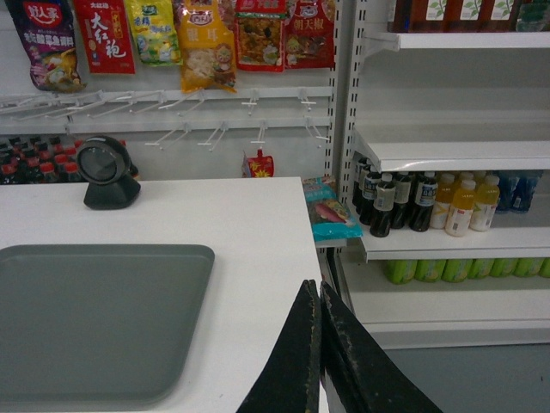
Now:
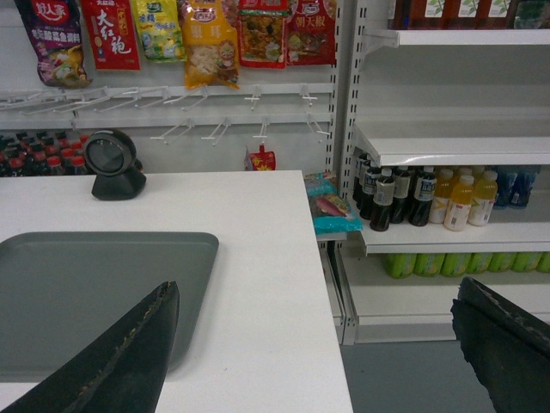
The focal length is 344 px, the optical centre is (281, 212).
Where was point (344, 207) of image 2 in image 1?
[343, 213]
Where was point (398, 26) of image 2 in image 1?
[398, 29]
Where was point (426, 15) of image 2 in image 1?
[427, 17]
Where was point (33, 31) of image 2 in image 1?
[26, 34]
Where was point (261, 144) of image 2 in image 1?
[259, 149]
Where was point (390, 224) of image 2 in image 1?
[391, 230]
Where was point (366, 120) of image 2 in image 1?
[366, 123]
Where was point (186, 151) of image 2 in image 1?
[182, 155]
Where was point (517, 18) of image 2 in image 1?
[519, 21]
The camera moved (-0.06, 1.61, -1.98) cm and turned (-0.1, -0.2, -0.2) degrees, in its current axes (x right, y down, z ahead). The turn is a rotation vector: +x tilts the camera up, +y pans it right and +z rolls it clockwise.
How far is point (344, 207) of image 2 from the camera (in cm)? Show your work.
Match in image 1: (343, 213)
Lens distortion: small
Without the rotation = (343, 213) rotated by (0.1, 0.2, 0.2) degrees = (344, 213)
Parallax in y = 213 − 207 = 6 px, too small to triangulate
Estimated depth ≈ 105.6 cm
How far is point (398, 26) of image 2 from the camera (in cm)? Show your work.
Match in image 1: (398, 29)
Lens distortion: small
Without the rotation = (398, 29) rotated by (0.1, 0.2, 0.2) degrees = (400, 28)
Parallax in x = 400 − 398 = 2 px, too small to triangulate
Estimated depth ≈ 89.9 cm
